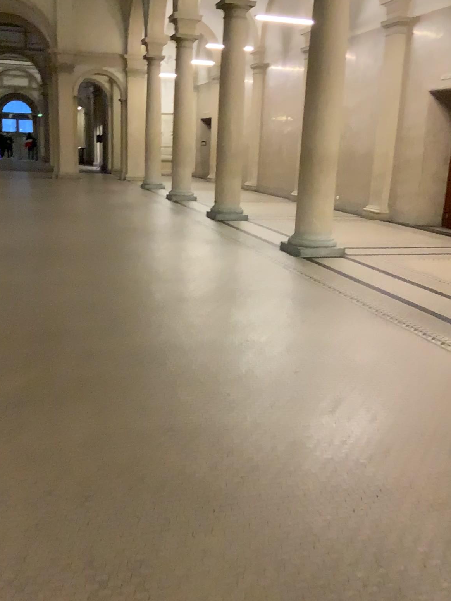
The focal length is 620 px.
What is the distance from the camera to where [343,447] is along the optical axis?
3.23 metres

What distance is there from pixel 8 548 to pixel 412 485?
5.83ft

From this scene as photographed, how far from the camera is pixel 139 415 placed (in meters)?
3.49

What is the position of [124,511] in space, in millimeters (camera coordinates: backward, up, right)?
(-2584, -874, -418)

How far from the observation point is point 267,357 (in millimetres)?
4541

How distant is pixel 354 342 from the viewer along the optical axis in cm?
495

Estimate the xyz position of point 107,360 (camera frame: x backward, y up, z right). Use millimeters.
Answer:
(-4311, -417, -824)

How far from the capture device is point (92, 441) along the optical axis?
3154 mm

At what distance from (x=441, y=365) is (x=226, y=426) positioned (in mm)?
1942

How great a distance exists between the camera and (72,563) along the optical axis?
2.25 meters

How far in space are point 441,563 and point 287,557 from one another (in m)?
0.58

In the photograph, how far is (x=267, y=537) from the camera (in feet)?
8.08

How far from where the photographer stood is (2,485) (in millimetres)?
2720

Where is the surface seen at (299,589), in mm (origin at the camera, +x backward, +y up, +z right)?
(-2188, -1005, 256)

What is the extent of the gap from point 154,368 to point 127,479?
143 cm

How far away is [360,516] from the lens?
263cm
